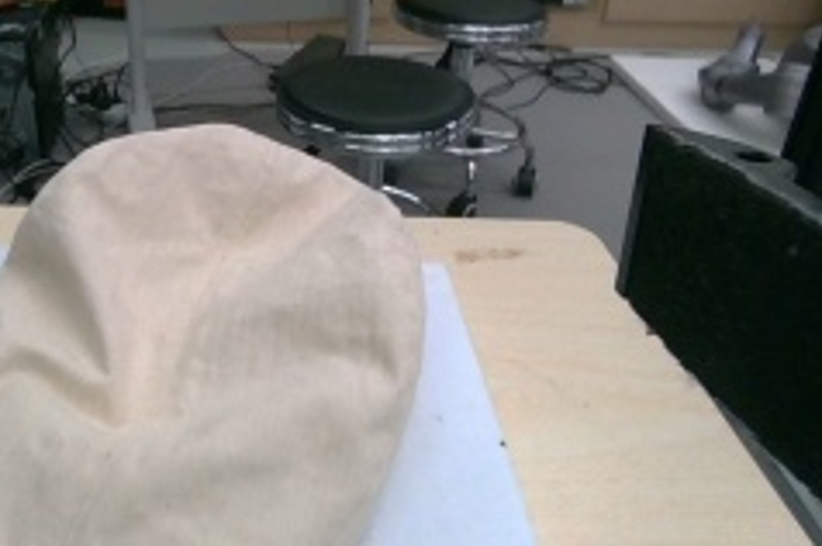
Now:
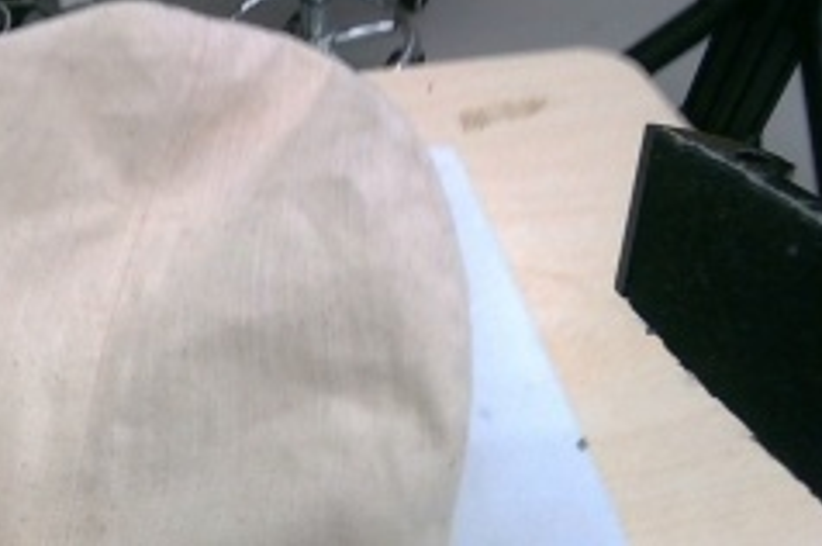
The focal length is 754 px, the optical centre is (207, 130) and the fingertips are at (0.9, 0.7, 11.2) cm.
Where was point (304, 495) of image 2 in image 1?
[308, 394]
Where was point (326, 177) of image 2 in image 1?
[343, 235]
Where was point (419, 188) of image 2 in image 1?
[400, 245]
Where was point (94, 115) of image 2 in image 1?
[200, 189]
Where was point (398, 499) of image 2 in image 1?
[364, 402]
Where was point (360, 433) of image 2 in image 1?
[347, 371]
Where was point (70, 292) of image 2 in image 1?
[172, 290]
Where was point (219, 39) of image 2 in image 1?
[286, 156]
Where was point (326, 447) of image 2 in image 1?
[325, 376]
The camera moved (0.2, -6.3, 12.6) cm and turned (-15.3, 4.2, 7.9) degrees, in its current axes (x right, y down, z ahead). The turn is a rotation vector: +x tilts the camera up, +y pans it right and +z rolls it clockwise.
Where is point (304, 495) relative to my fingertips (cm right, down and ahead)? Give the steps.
In image 1: (308, 394)
Lens distortion: small
Corrected for the turn = (308, 394) rotated by (15.3, -4.2, -7.9) degrees = (268, 171)
Parallax in y = 171 - 495 = -324 px
Pixels from centre = 171 - 130 = 41 px
Depth = (focal length × move down - pixels from centre × move ahead) / parallax = (754 × (-6.3) - 41 × 12.6) / (-324) = (-4750.2 - 516.6) / (-324) = -5266.8 / (-324) = 16.3 cm
Right of the camera = (x - centre x) × depth / focal length = (304 - 207) × 16.3 / 754 = 2.1 cm
Down from the camera = (y - centre y) × depth / focal length = (495 - 130) × 16.3 / 754 = 7.9 cm
From the fingertips = (right, down, depth) - fingertips = (2.1, 7.9, 16.3) - (0.9, 0.7, 11.2) = (1.2, 7.2, 5.1) cm
Between the fingers? no
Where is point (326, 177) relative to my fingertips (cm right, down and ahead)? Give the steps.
In image 1: (343, 235)
Lens distortion: small
Corrected for the turn = (343, 235) rotated by (15.3, -4.2, -7.9) degrees = (286, 17)
Parallax in y = 17 - 177 = -160 px
Pixels from centre = 17 - 130 = -113 px
Depth = (focal length × move down - pixels from centre × move ahead) / parallax = (754 × (-6.3) - (-113) × 12.6) / (-160) = (-4750.2 - (-1423.8)) / (-160) = -3326.4 / (-160) = 20.8 cm
Right of the camera = (x - centre x) × depth / focal length = (326 - 207) × 20.8 / 754 = 3.3 cm
Down from the camera = (y - centre y) × depth / focal length = (177 - 130) × 20.8 / 754 = 1.3 cm
From the fingertips = (right, down, depth) - fingertips = (3.3, 1.3, 20.8) - (0.9, 0.7, 11.2) = (2.4, 0.6, 9.6) cm
Between the fingers? no
